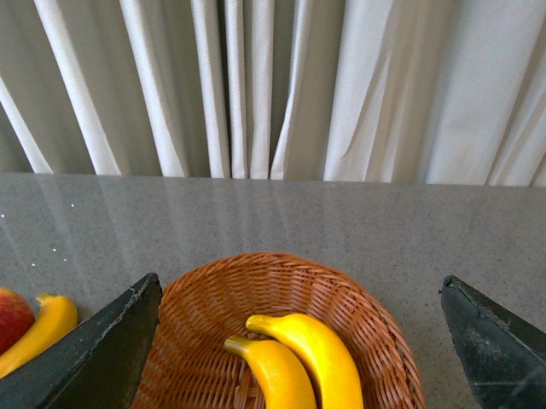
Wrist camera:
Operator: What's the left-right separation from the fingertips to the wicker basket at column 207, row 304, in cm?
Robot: 7.4 centimeters to the left, roughly.
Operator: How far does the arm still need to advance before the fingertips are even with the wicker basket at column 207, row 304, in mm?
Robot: Around 170 millimeters forward.
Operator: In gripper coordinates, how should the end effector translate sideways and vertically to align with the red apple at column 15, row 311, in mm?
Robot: You'd move 256 millimeters to the left and 178 millimeters down.
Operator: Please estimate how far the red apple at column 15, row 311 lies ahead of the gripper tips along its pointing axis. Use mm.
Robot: Approx. 154 millimeters.
